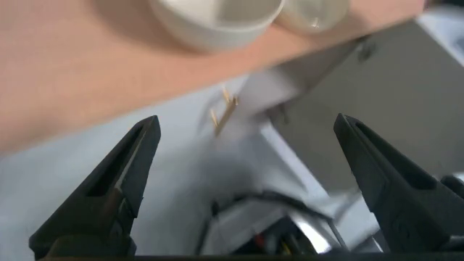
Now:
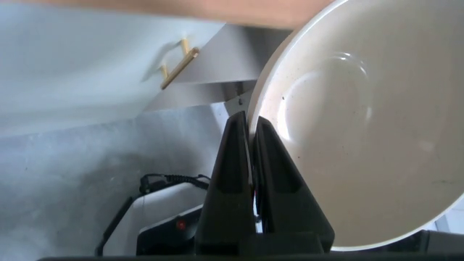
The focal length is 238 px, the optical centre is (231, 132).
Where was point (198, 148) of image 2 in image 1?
[258, 172]
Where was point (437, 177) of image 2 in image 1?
out of view
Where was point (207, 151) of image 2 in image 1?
[267, 172]
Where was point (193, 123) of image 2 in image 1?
[246, 150]
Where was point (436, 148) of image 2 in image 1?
out of view
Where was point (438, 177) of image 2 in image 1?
out of view
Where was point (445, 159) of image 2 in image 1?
out of view
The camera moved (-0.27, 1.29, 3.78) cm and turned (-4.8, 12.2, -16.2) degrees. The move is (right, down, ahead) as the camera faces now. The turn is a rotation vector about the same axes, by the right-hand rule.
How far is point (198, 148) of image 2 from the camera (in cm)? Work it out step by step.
In image 1: (258, 172)
Lens distortion: small
With the camera's turn undone = (258, 172) rotated by (4.8, -12.2, 16.2) degrees = (198, 151)
Parallax in y = 151 - 148 = 3 px, too small to triangulate
Depth by eye ≈ 104.2 cm
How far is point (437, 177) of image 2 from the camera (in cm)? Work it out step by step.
In image 1: out of view, so can't triangulate
Depth by eye ≈ 16.6 cm
